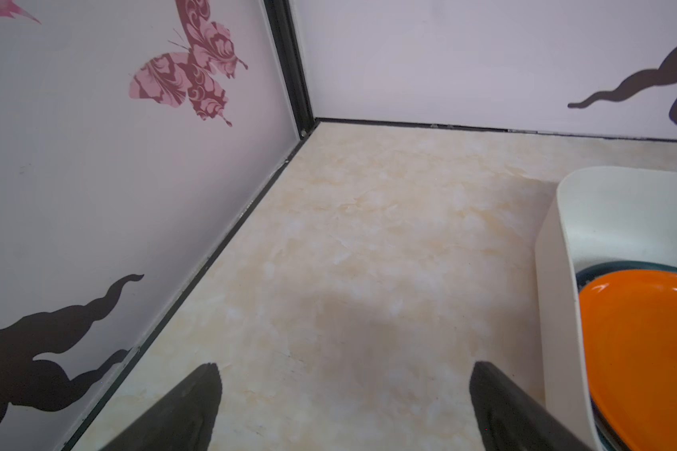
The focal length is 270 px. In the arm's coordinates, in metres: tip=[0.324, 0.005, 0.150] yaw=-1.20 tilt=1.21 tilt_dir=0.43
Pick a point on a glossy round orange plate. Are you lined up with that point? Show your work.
Glossy round orange plate: pixel (650, 314)
Going straight down, the gripper lands at: (369, 439)
Offset right in the picture ≈ 0.221 m
Offset up in the picture ≈ 0.064 m
Picture right, in the arm's axes = (cos(yaw), sin(yaw)) = (cos(-1.20), sin(-1.20)) = (0.362, -0.932)
Picture up, in the arm's axes = (-sin(yaw), cos(yaw)) = (0.932, 0.362)
Move = offset right * picture right + offset up * picture up = 0.221 * (0.362, -0.932) + 0.064 * (0.932, 0.362) = (0.140, -0.183) m
Goal = tip + move = (0.324, 0.005) + (0.140, -0.183) = (0.464, -0.178) m
Length of the move = sqrt(0.140^2 + (-0.183)^2) = 0.230 m
Lined up (within 0.02 m)? 0.230 >= 0.02, so no
